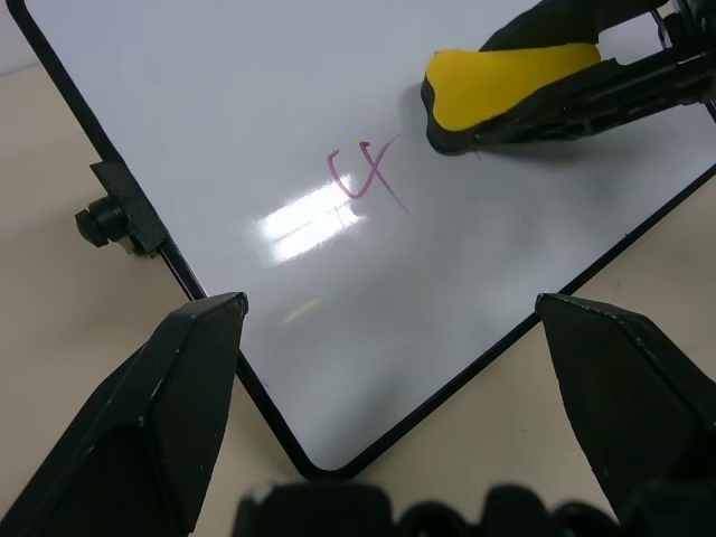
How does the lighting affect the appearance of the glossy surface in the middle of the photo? The light produces a bright reflected glare on the surface.
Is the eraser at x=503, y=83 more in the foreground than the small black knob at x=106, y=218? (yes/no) No.
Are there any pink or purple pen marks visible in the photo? Yes, there are.
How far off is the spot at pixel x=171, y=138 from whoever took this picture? Around 14.9 centimetres.
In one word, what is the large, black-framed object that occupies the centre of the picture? Whiteboard
